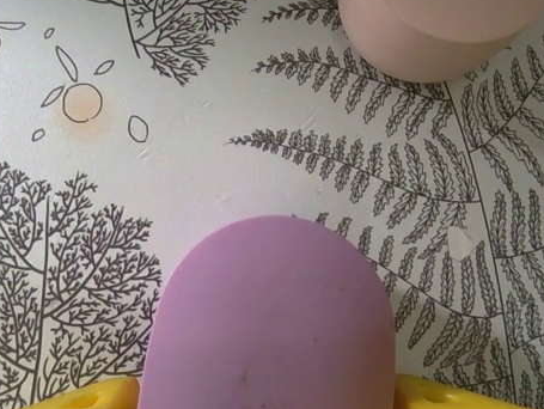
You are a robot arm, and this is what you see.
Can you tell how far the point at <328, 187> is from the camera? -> 10 cm.
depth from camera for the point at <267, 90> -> 11 cm.
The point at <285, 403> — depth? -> 7 cm.
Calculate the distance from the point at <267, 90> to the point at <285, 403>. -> 7 cm.
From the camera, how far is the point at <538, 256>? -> 11 cm.
